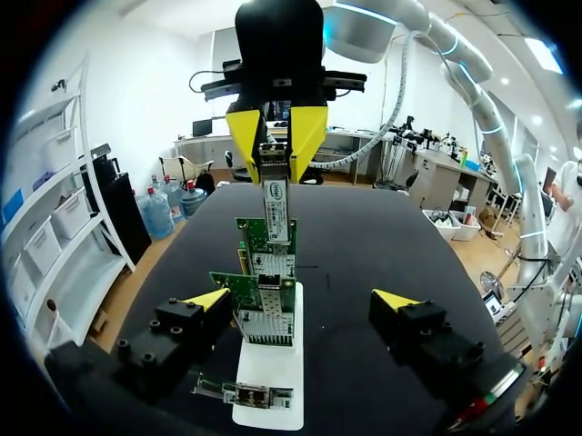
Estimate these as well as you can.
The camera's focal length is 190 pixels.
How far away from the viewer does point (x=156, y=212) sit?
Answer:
137 cm from the camera.
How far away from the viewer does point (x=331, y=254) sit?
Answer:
37 cm from the camera.
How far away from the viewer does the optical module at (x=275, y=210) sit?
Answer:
12 cm from the camera.
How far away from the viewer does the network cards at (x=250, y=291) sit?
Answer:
14 cm from the camera.
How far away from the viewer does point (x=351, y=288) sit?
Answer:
30 cm from the camera.
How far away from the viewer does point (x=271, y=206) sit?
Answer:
12 cm from the camera.
